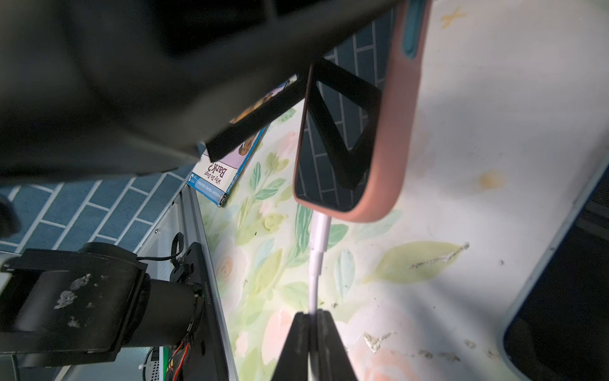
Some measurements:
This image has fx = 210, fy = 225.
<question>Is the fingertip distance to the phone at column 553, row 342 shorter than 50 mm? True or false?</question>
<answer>false</answer>
